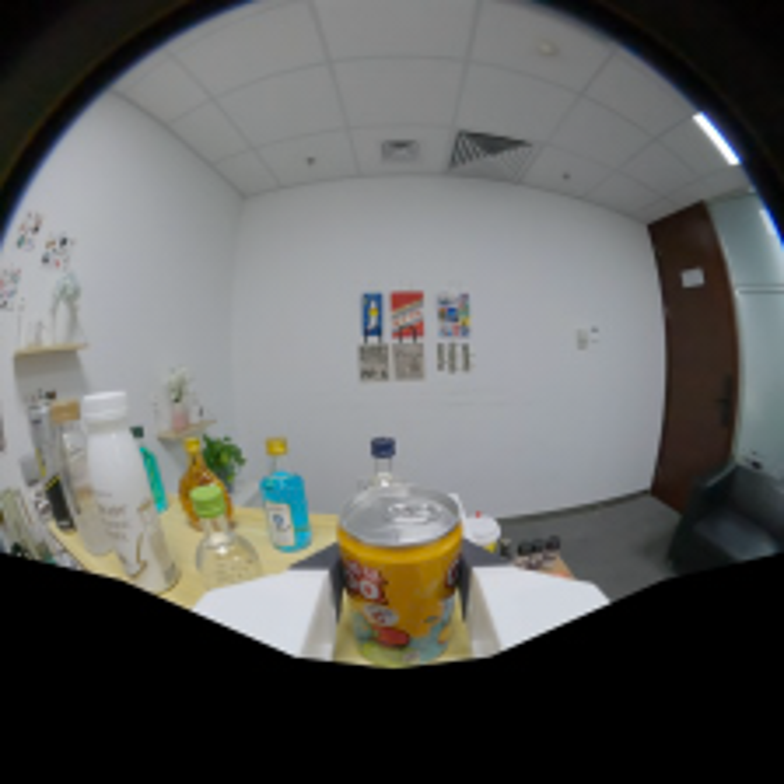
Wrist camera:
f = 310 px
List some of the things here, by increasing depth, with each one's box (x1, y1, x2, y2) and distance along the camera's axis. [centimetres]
clear bottle with green cap: [189, 486, 262, 592]; 12.2 cm
blue liquid bottle: [259, 438, 312, 553]; 22.1 cm
clear bottle with blue cap: [368, 438, 399, 486]; 22.4 cm
teal bottle: [130, 427, 168, 511]; 25.4 cm
white vase: [172, 402, 189, 430]; 125.3 cm
green potted plant: [203, 434, 245, 494]; 129.0 cm
colorful poster: [438, 294, 469, 340]; 188.1 cm
colorful poster: [392, 290, 424, 340]; 188.6 cm
colorful poster: [364, 294, 382, 343]; 188.7 cm

